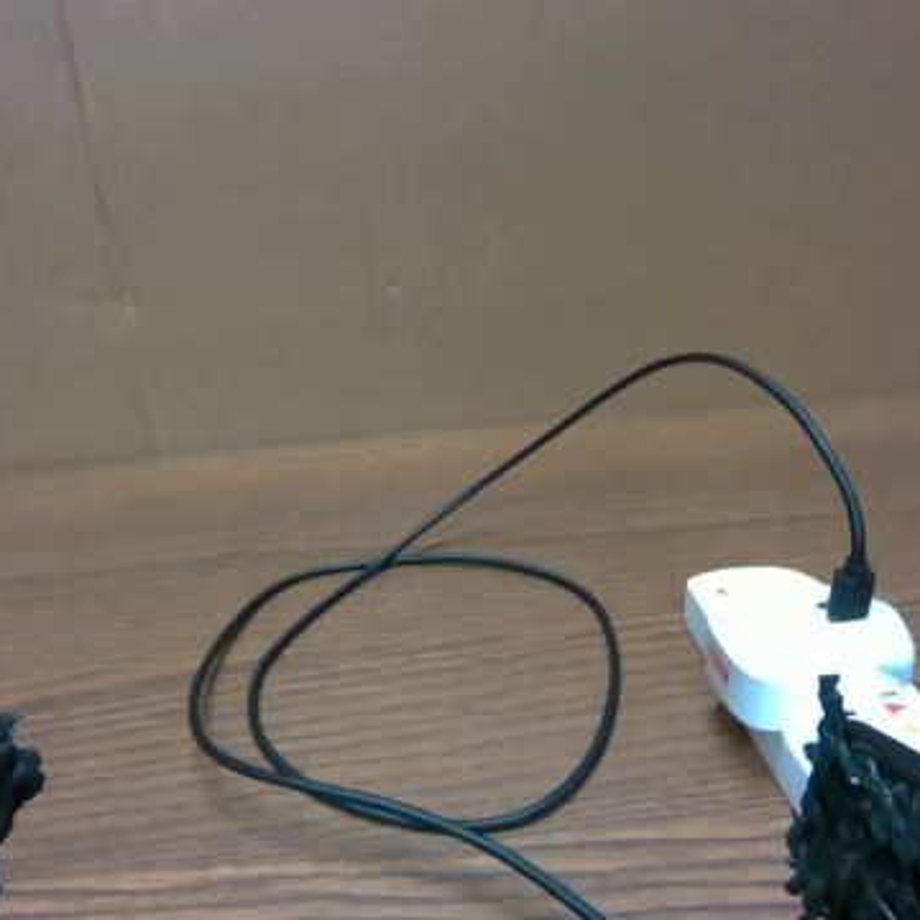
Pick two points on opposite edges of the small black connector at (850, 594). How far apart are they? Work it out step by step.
True span ≈ 2.4 cm
Endpoints: (845, 619), (859, 557)
Span in pixels = √((859 − 845)² + (619 − 557)²) = 64 px
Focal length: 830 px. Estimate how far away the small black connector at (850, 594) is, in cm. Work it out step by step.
Distance from the camera = focal length × true span ÷ span in pixels = 830 × 2.4 ÷ 64 = 31.1 cm
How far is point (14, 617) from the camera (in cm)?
45.7
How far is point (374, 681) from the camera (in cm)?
38.5
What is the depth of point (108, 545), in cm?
51.9
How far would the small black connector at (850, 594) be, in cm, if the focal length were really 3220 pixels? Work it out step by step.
Distance from the camera = focal length × true span ÷ span in pixels = 3220 × 2.4 ÷ 64 = 120.8 cm
